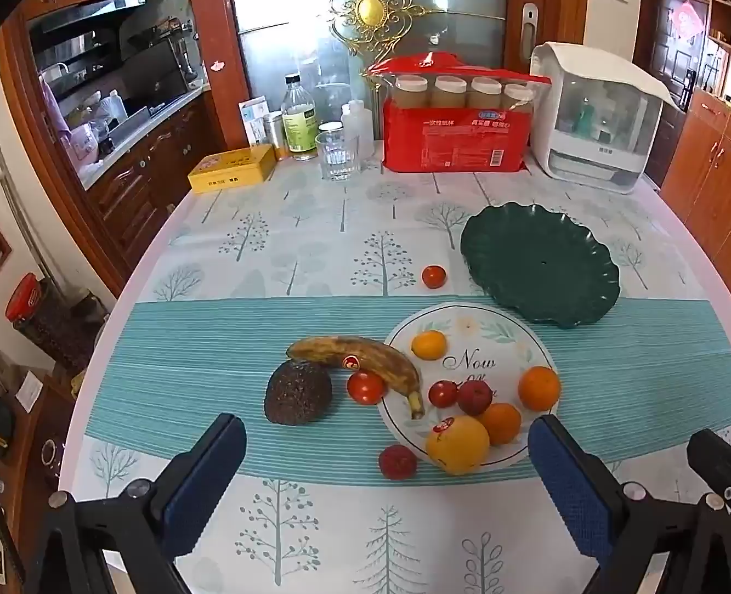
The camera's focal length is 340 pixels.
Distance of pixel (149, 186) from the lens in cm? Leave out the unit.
138.1
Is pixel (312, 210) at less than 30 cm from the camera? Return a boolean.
False
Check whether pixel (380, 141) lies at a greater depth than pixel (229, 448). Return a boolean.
True
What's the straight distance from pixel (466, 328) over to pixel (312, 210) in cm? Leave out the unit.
33.1
